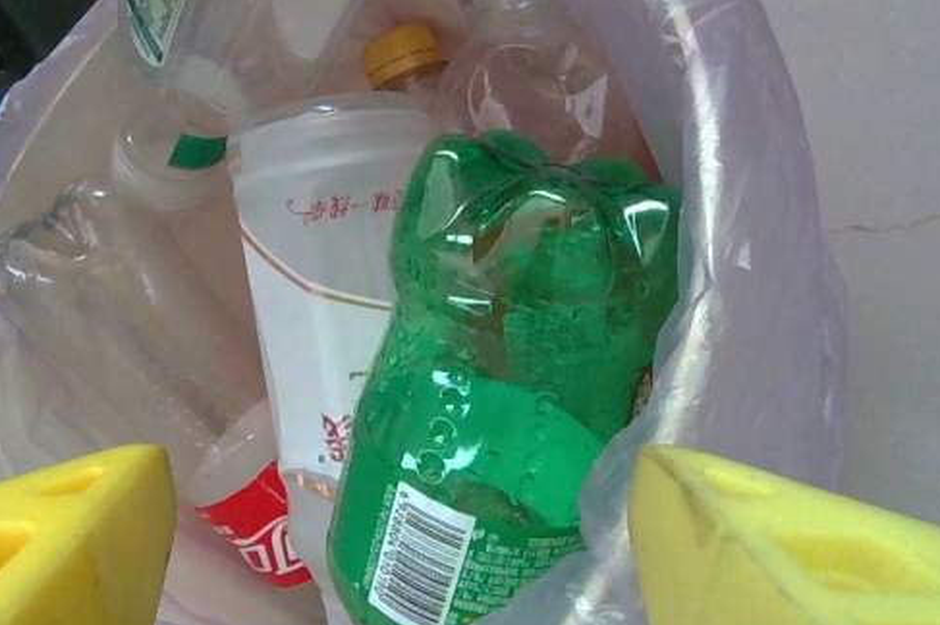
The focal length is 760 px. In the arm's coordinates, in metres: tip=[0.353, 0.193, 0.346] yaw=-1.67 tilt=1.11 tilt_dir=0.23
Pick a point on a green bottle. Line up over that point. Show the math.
Green bottle: at (522, 348)
Going straight down, the gripper lands at: (580, 541)
Gap right in the image ≈ -0.001 m
Gap up in the image ≈ 0.031 m
Image right, in the arm's axes = (cos(yaw), sin(yaw)) = (cos(-1.67), sin(-1.67)) = (-0.099, -0.995)
Image up, in the arm's axes = (-sin(yaw), cos(yaw)) = (0.995, -0.099)
Move = gap right · image right + gap up · image up = -0.001 · (-0.099, -0.995) + 0.031 · (0.995, -0.099) = (0.031, -0.002) m
Goal = tip + move = (0.353, 0.193) + (0.031, -0.002) = (0.384, 0.191) m
Distance to move = √(0.031² + (-0.002)²) = 0.031 m
Lined up to begin with (within 0.02 m)? 0.031 ≥ 0.02, so no
